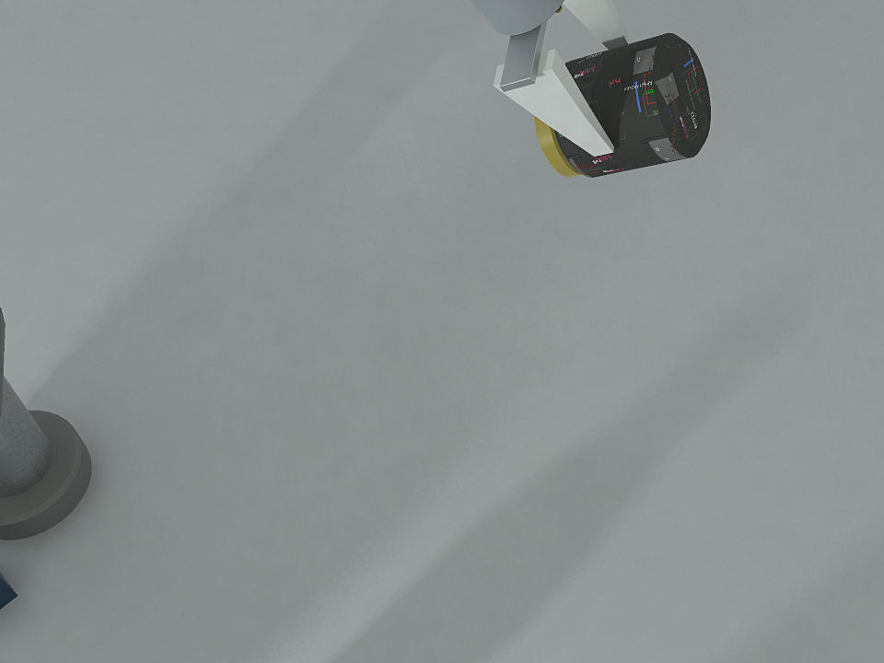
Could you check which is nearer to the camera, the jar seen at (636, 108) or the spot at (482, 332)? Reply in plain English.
Between the jar seen at (636, 108) and the spot at (482, 332), the one that comes first in depth is the jar seen at (636, 108).
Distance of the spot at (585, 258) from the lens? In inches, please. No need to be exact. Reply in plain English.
Measured from the camera, the spot at (585, 258) is 41 in away.
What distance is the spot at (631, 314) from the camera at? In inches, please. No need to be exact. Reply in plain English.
Seen from the camera, the spot at (631, 314) lies at a depth of 39 in.
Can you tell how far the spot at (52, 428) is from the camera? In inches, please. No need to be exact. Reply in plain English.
The distance between the lens and the spot at (52, 428) is 36 in.
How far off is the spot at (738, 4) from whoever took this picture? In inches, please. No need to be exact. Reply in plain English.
From where the picture was taken, the spot at (738, 4) is about 50 in away.
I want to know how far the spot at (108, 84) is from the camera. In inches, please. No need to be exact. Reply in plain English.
From the look of it, the spot at (108, 84) is 49 in from the camera.
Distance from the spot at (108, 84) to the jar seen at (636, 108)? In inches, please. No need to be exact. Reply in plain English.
From the jar seen at (636, 108) to the spot at (108, 84) it is 32 in.
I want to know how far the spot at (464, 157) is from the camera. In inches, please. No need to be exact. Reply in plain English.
Seen from the camera, the spot at (464, 157) lies at a depth of 45 in.
